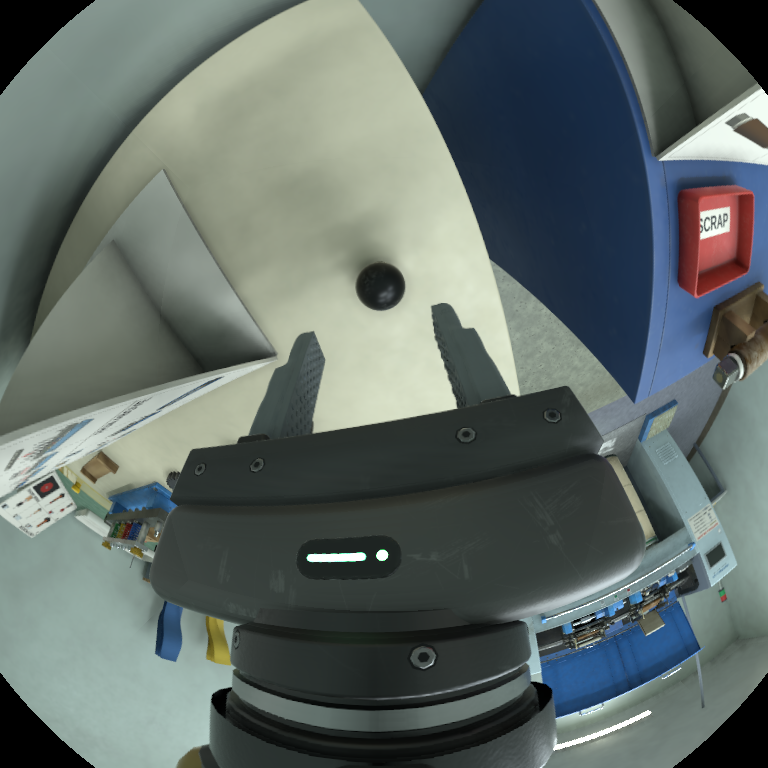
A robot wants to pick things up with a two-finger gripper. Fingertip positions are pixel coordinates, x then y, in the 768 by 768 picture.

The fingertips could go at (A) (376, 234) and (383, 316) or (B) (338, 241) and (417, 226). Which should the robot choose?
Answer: A

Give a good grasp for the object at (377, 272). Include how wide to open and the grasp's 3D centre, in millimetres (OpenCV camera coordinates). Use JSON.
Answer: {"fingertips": [[341, 279], [417, 276]], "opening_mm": 53, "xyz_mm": [-3, -74, 192]}

